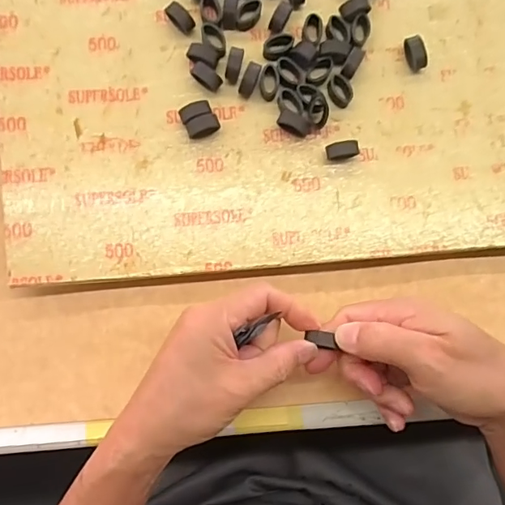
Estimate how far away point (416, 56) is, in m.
0.34
